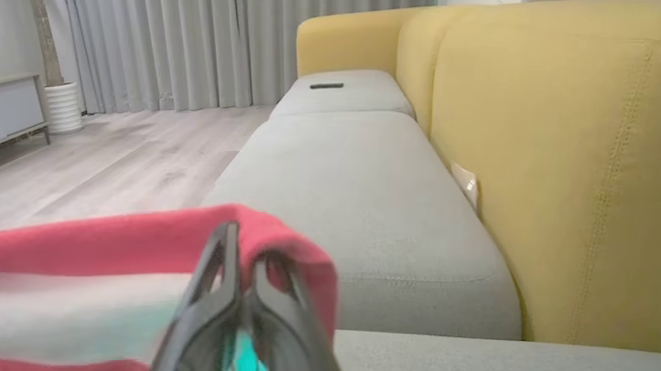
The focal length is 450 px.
Distance of the spot at pixel <357, 40> from the lens?
2.84 m

The spot at pixel <5, 368> — depth?
0.12 m

how far between the spot at pixel <40, 38> and the spot at pixel <280, 0>
1.87 m

